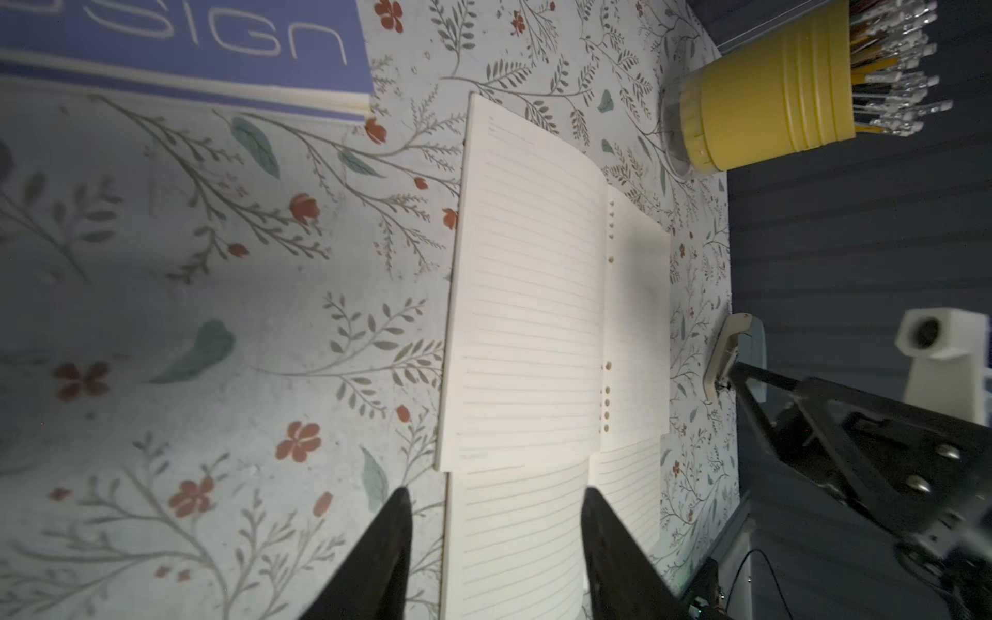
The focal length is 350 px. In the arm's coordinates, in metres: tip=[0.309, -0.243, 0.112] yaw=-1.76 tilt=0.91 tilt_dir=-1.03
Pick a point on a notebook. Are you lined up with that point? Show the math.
Notebook: pixel (266, 57)
Going straight down, the gripper lands at: (355, 437)
Offset right in the picture ~ -0.046 m
Offset up in the picture ~ 0.141 m
Picture right, in the arm's axes = (cos(yaw), sin(yaw)) = (cos(-1.76), sin(-1.76)) = (-0.188, -0.982)
Picture up, in the arm's axes = (-sin(yaw), cos(yaw)) = (0.982, -0.188)
Move = offset right * picture right + offset up * picture up = -0.046 * (-0.188, -0.982) + 0.141 * (0.982, -0.188) = (0.147, 0.019) m
New position = tip + move = (0.309, -0.243) + (0.147, 0.019) = (0.456, -0.224) m
Length of the move = sqrt(0.147**2 + 0.019**2) = 0.148 m
Lined up (within 0.02 m)? 0.148 >= 0.02, so no
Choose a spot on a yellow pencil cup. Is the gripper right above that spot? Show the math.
Yellow pencil cup: pixel (762, 104)
Going straight down, the gripper lands at: (355, 437)
Offset right in the picture ~ 0.334 m
Offset up in the picture ~ 0.252 m
Picture right, in the arm's axes = (cos(yaw), sin(yaw)) = (cos(-1.76), sin(-1.76)) = (-0.188, -0.982)
Picture up, in the arm's axes = (-sin(yaw), cos(yaw)) = (0.982, -0.188)
Move = offset right * picture right + offset up * picture up = 0.334 * (-0.188, -0.982) + 0.252 * (0.982, -0.188) = (0.185, -0.375) m
New position = tip + move = (0.309, -0.243) + (0.185, -0.375) = (0.494, -0.618) m
Length of the move = sqrt(0.185**2 + (-0.375)**2) = 0.418 m
Lined up (within 0.02 m)? 0.418 >= 0.02, so no
